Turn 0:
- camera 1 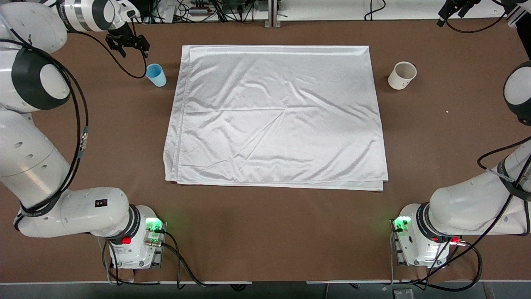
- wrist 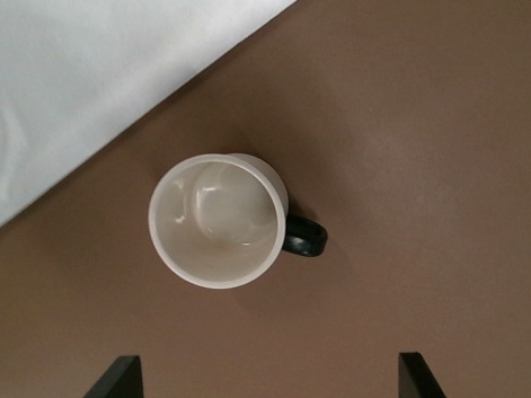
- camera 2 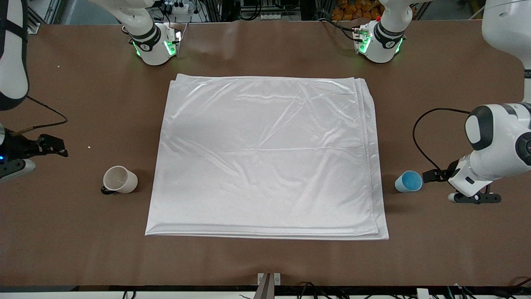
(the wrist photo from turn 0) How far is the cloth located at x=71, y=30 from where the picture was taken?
Somewhere near 0.384 m.
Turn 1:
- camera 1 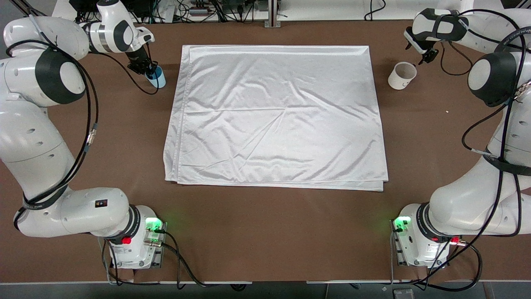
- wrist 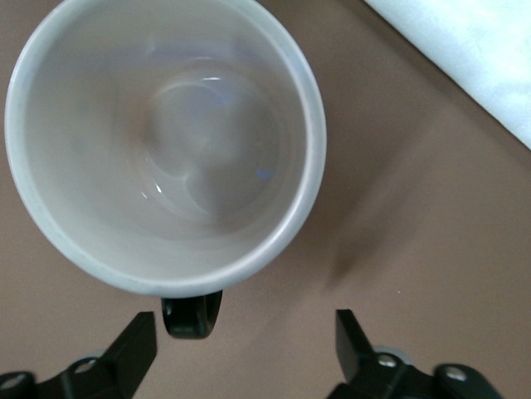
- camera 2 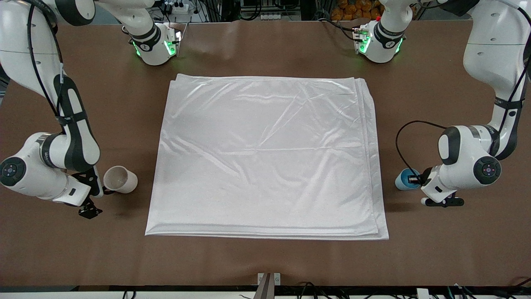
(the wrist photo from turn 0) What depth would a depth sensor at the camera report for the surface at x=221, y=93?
Close to 0.376 m.
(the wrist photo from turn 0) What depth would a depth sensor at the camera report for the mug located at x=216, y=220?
Depth: 0.389 m.
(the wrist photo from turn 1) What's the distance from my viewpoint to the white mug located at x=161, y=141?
0.175 m, roughly.
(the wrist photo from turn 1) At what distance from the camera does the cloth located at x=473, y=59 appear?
It's about 0.174 m away.
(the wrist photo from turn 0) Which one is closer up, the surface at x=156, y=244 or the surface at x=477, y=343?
Should be the surface at x=156, y=244.
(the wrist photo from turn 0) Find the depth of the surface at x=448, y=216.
The surface at x=448, y=216 sits about 0.363 m away.
